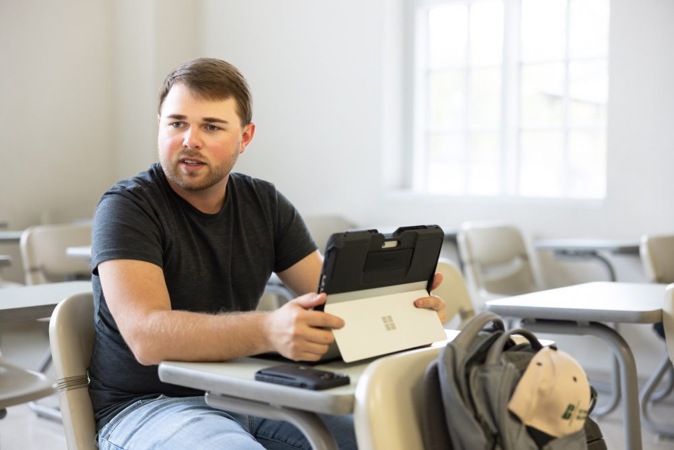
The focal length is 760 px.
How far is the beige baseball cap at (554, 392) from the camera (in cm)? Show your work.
Edges: (570, 355), (538, 430)
Real size across the line of sight ≈ 11.9 cm
Apparent size = √((570 - 538)² + (430 - 355)²) = 82 px
Depth = focal length × real size / apparent size = 760 × 11.9 / 82 = 110.3 cm
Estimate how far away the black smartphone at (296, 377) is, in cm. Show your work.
Edges: (260, 369), (348, 384)
Real size across the line of sight ≈ 13.3 cm
Apparent size = √((348 - 260)² + (384 - 369)²) = 89 px
Depth = focal length × real size / apparent size = 760 × 13.3 / 89 = 113.6 cm
